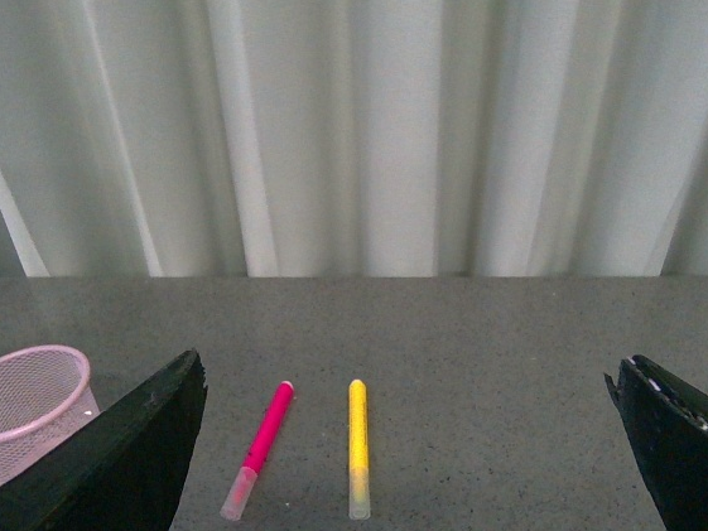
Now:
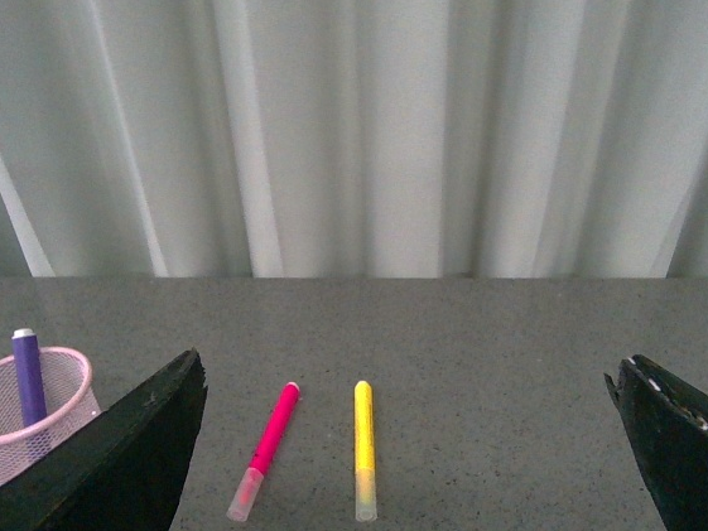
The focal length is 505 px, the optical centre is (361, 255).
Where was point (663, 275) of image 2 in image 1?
[657, 273]
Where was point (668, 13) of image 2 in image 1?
[660, 12]
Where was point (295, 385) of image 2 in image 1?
[290, 384]
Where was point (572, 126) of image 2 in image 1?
[566, 125]
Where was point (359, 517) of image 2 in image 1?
[352, 516]
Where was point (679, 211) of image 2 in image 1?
[673, 209]
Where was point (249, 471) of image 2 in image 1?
[243, 470]
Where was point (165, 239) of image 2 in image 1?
[160, 238]
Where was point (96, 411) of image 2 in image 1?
[93, 411]
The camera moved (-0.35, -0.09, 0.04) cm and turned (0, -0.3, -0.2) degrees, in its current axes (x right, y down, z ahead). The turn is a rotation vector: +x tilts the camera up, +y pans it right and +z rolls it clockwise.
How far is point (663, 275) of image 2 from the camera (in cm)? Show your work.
Match in image 1: (657, 273)
Lens distortion: small
Corrected for the turn = (657, 273) rotated by (0, 0.3, 0.2) degrees = (660, 274)
Disparity in x = 660 − 663 = -3 px, too small to triangulate
Depth ≈ 65.8 cm
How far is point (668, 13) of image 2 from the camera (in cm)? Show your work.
Match in image 1: (660, 12)
Lens distortion: small
Corrected for the turn = (660, 12) rotated by (0, 0.3, 0.2) degrees = (664, 12)
Disparity in x = 664 − 668 = -4 px, too small to triangulate
Depth ≈ 50.8 cm
